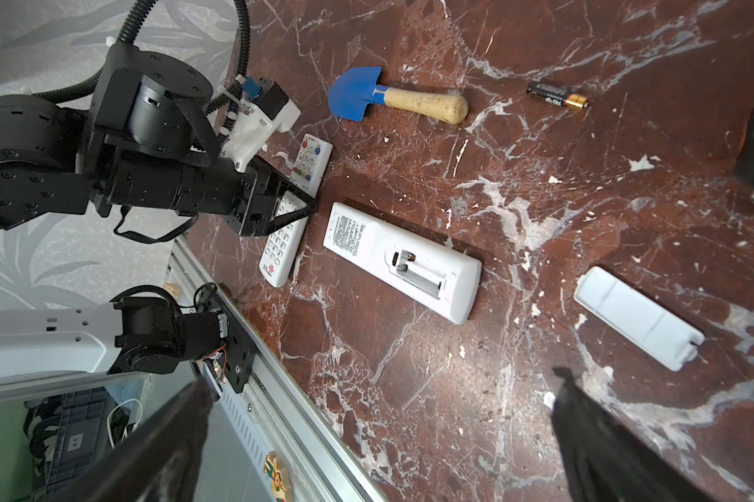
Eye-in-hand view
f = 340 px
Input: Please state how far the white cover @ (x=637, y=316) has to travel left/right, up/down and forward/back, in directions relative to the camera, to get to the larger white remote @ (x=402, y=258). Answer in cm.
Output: left by 13.1, then up by 1.6, then forward by 10.5
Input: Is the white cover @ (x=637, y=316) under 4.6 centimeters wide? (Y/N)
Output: Y
